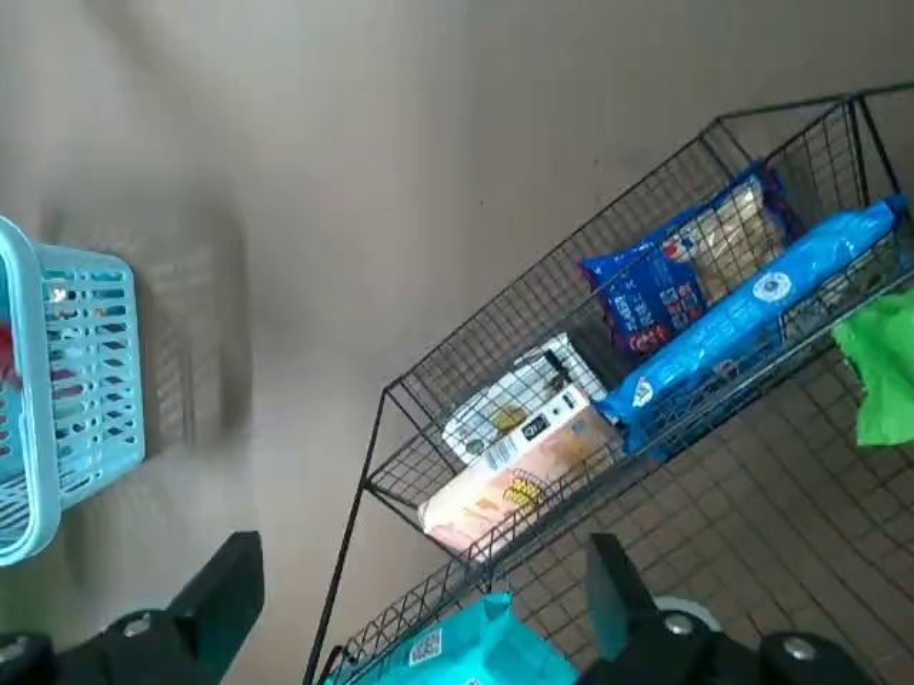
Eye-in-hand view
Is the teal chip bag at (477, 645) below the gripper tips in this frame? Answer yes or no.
Yes
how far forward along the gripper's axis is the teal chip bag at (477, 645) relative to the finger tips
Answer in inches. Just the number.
2.4
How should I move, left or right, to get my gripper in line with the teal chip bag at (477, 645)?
right
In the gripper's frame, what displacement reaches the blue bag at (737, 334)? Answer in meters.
right: 0.190, up: 0.037, forward: 0.211
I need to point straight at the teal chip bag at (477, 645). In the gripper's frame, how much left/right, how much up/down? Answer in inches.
right: 0.6, down: 3.0
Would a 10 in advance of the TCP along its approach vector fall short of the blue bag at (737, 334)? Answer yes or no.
No
